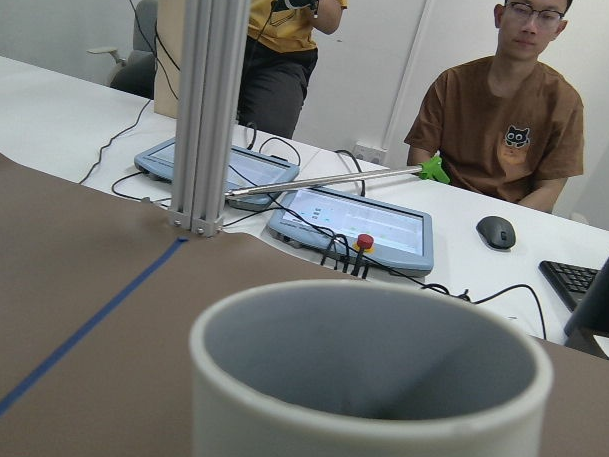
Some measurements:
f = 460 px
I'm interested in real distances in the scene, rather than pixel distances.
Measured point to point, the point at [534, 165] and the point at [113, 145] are 119.5 cm apart.
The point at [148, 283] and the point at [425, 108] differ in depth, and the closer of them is the point at [148, 283].
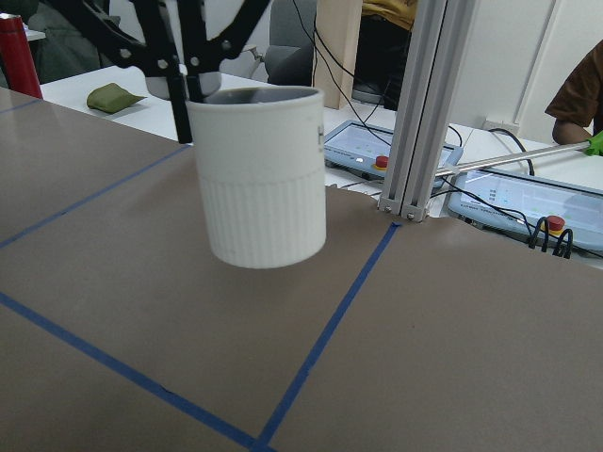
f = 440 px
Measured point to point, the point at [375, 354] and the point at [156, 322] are 21.9 cm apart.
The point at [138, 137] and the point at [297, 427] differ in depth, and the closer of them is the point at [297, 427].
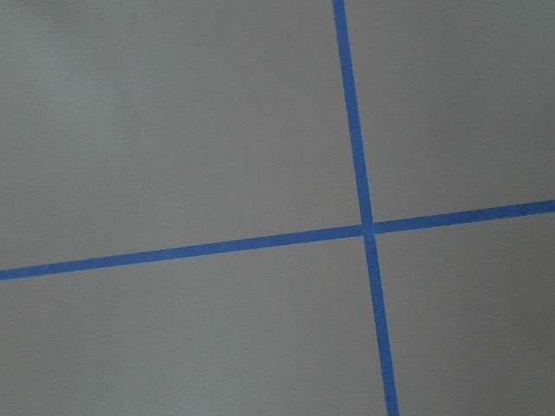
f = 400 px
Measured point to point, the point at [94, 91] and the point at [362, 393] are 37.6 cm apart.
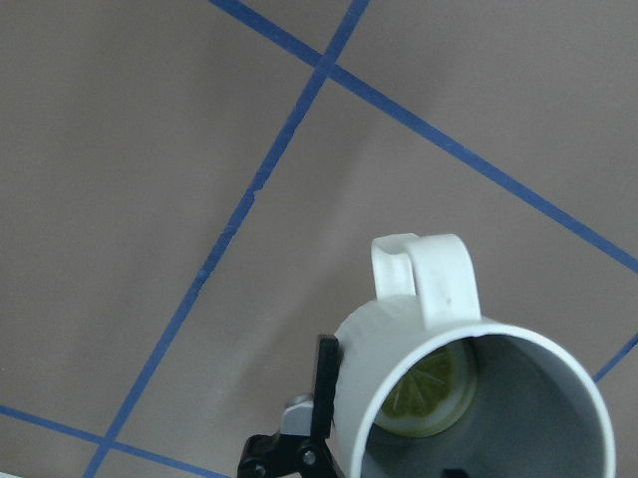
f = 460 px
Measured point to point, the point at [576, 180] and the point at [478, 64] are 12.8 cm apart.
